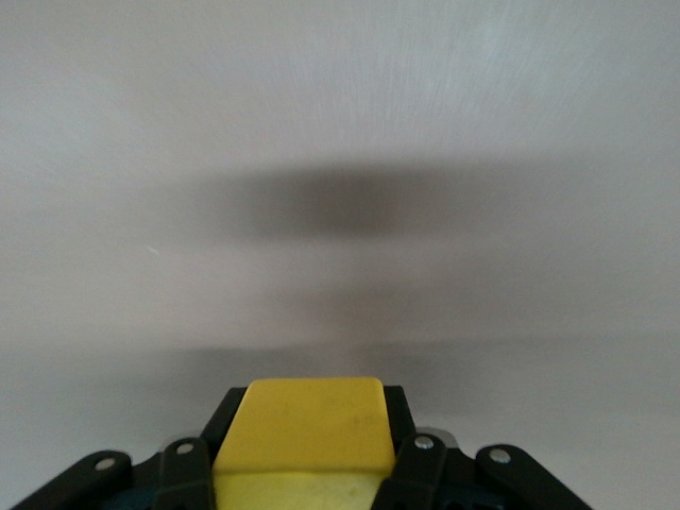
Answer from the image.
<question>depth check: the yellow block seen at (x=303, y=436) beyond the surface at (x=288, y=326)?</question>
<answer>No.</answer>
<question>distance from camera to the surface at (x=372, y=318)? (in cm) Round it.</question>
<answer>18</answer>
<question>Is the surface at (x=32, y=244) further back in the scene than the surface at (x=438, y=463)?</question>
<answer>Yes.</answer>
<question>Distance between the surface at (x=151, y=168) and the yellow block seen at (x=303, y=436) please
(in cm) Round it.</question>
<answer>13</answer>
